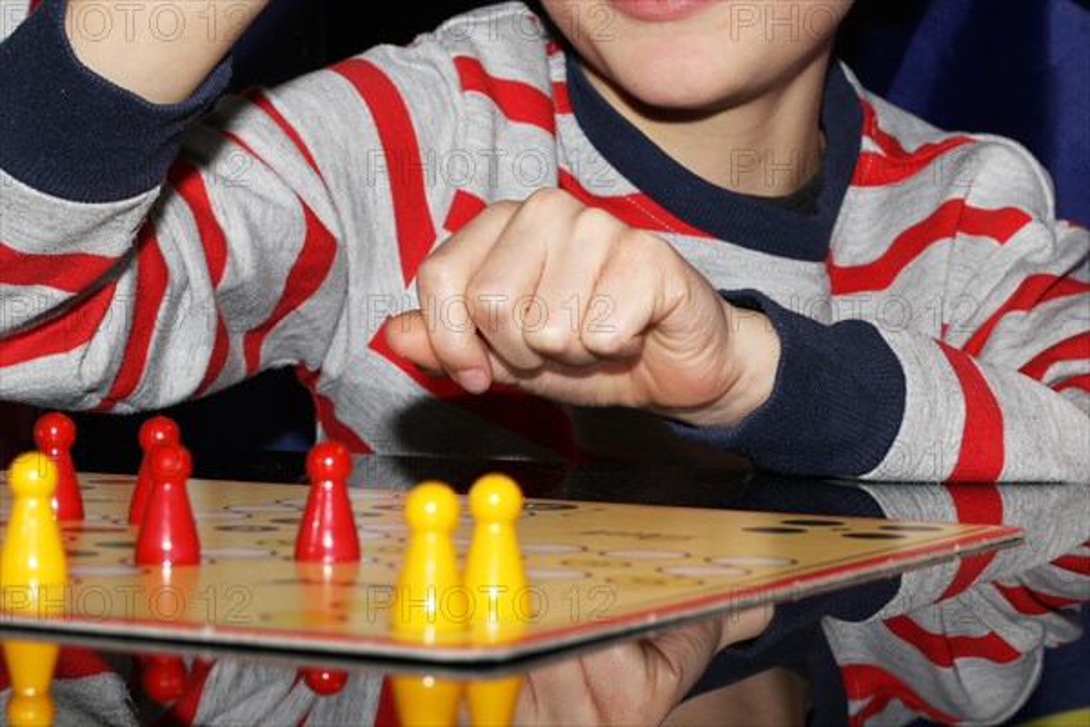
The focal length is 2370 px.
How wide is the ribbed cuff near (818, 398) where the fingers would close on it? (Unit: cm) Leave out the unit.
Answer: 5.9
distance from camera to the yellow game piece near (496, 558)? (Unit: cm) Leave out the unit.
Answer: 42.8
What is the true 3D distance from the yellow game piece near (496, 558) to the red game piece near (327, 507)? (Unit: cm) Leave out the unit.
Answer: 4.8
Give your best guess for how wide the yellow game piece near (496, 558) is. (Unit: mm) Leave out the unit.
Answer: 10
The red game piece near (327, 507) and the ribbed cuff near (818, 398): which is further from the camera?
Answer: ribbed cuff
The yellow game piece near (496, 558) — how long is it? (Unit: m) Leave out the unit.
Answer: 0.029
